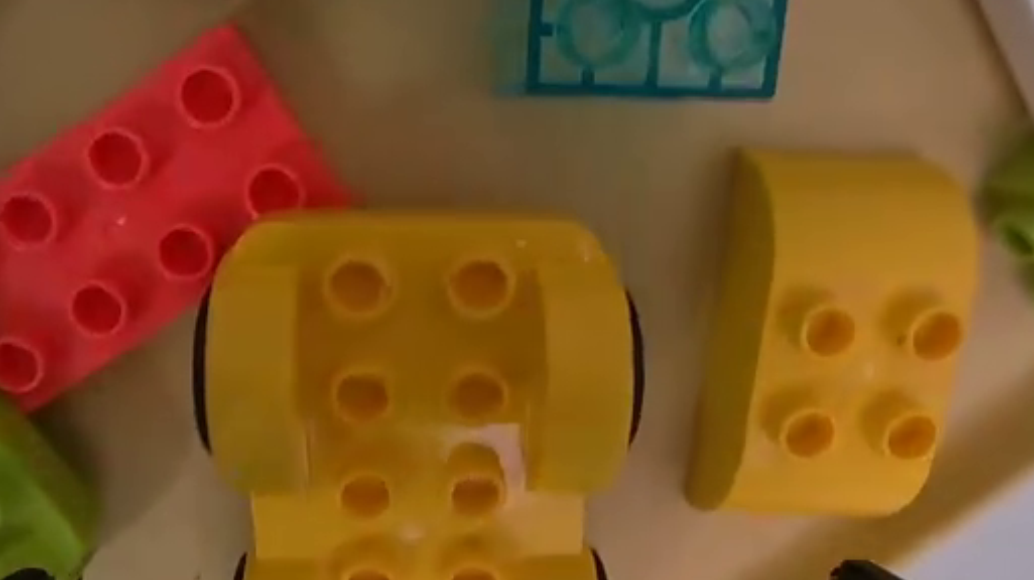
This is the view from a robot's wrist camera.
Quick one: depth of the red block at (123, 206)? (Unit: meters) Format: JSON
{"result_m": 0.118}

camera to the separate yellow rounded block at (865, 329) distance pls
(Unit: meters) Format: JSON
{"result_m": 0.117}

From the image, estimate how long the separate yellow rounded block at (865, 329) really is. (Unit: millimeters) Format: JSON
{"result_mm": 59}

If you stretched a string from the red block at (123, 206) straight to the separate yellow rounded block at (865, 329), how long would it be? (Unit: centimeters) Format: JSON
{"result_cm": 11.3}

